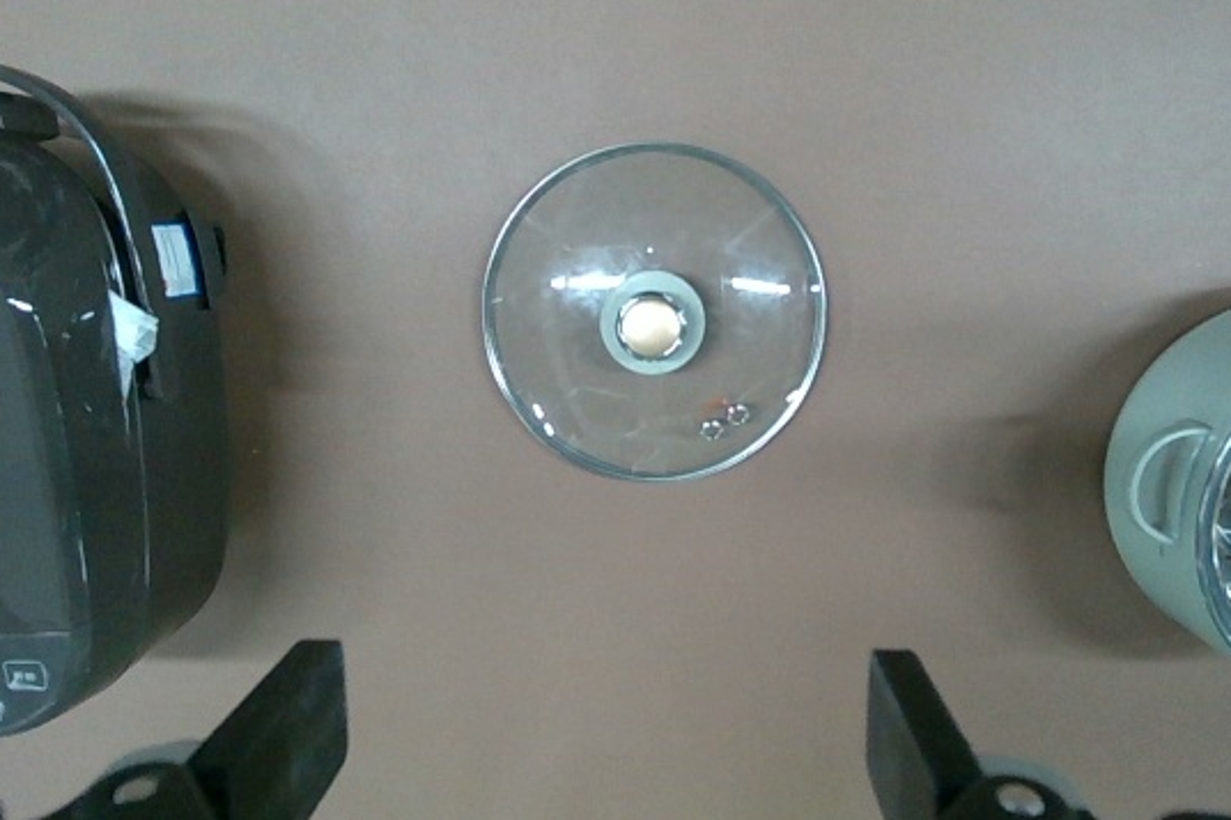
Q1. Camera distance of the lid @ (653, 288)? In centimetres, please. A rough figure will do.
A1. about 60 cm

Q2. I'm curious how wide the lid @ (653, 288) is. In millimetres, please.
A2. about 242 mm

